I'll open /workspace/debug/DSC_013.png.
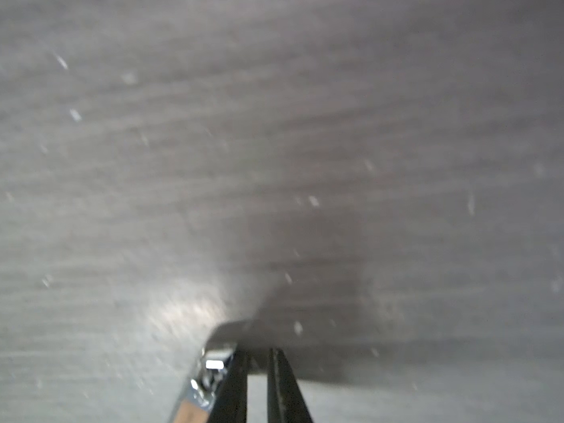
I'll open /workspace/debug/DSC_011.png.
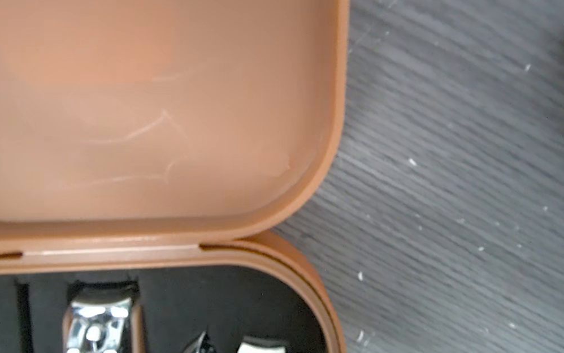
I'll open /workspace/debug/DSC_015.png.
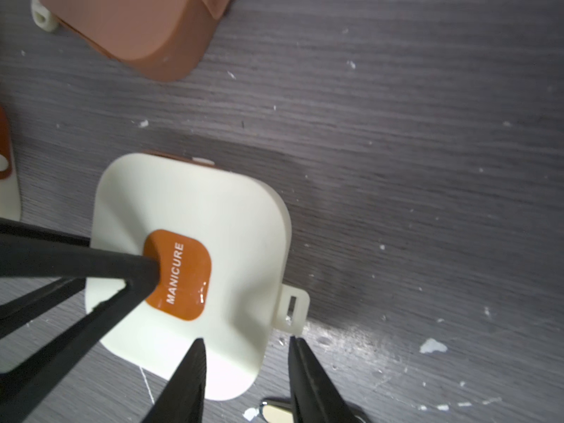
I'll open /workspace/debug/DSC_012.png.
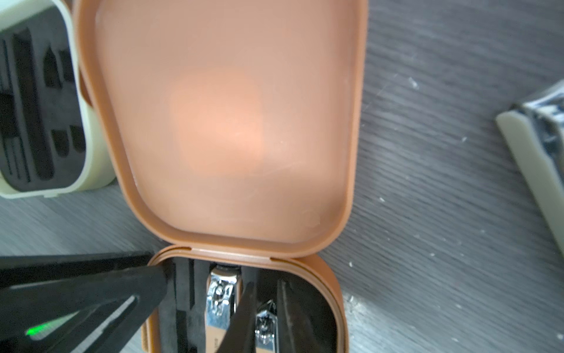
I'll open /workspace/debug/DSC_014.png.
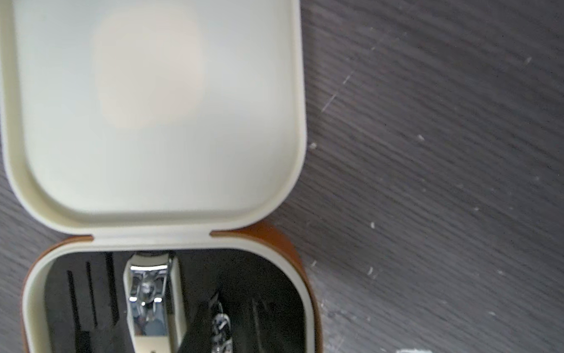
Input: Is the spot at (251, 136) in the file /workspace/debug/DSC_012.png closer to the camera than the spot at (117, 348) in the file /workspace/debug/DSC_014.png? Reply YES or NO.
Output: YES
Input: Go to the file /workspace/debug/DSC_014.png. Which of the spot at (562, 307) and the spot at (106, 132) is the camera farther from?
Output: the spot at (562, 307)
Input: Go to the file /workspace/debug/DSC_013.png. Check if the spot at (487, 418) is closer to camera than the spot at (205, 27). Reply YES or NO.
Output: NO
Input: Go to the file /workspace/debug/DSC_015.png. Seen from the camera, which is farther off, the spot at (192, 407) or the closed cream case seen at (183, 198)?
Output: the closed cream case seen at (183, 198)
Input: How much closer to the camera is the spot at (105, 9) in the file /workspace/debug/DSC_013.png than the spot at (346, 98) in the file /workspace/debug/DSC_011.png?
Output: 3.0 centimetres
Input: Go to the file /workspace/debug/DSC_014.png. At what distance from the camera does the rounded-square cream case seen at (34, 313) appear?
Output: about 9.2 centimetres
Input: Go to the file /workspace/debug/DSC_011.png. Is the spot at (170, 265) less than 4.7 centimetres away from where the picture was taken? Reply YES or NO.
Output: NO
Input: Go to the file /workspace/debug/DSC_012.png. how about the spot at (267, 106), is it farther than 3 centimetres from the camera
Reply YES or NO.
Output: YES
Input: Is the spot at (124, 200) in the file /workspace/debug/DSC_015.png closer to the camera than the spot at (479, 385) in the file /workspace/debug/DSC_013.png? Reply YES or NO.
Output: NO
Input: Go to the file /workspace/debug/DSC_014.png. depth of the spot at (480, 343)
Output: about 12.3 centimetres
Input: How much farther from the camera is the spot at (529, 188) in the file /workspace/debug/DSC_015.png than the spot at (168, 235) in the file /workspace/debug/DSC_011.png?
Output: 2.4 centimetres
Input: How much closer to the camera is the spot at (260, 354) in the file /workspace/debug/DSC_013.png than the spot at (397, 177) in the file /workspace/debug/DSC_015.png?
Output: 2.2 centimetres
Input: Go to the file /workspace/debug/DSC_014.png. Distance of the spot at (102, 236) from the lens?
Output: about 9.0 centimetres
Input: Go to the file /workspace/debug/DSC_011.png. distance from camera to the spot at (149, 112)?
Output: about 8.8 centimetres
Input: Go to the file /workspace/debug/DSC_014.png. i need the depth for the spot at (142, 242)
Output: about 8.9 centimetres
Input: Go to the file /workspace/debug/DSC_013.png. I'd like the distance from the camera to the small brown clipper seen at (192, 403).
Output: about 10.3 centimetres
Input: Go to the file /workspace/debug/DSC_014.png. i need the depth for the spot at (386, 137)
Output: about 10.5 centimetres
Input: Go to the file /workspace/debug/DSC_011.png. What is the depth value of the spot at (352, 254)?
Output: about 10.9 centimetres
